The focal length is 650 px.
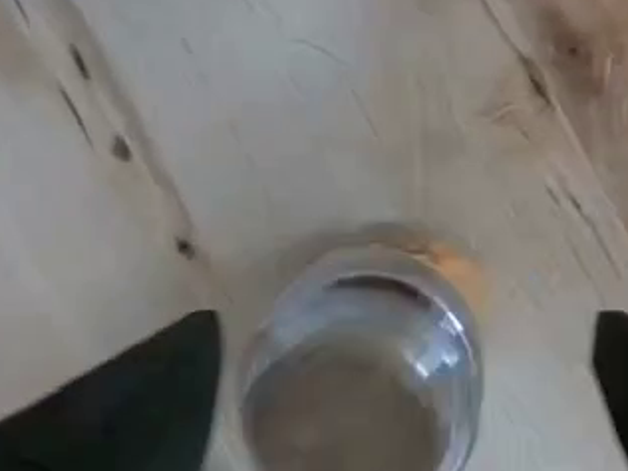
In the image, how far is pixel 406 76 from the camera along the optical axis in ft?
0.47

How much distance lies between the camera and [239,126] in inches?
5.87

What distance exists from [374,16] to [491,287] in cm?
6.8

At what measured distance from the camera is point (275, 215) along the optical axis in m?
0.15

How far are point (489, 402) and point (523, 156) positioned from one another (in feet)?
0.20

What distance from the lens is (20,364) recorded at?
6.50 inches

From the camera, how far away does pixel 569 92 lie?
0.463 feet

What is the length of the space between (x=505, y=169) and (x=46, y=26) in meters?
0.11

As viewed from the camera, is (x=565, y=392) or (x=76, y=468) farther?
(x=565, y=392)

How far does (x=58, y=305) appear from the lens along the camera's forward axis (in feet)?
0.53

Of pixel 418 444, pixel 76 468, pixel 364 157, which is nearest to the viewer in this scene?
pixel 76 468

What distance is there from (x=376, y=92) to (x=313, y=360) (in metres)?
0.07

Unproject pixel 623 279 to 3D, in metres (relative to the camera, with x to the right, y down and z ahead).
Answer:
(0.073, 0.010, 0.148)

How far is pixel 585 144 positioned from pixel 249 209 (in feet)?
0.26

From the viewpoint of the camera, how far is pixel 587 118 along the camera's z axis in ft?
0.47

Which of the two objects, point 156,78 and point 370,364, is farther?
point 156,78

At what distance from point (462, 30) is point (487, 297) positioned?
0.203 ft

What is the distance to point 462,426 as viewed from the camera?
0.335 ft

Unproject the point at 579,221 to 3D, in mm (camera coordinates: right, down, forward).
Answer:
(62, -3, 146)

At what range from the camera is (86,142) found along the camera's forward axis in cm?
15.3

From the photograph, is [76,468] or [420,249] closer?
[76,468]

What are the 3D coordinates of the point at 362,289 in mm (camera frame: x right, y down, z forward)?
(9, 9, 112)

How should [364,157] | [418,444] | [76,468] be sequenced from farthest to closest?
[364,157] → [418,444] → [76,468]
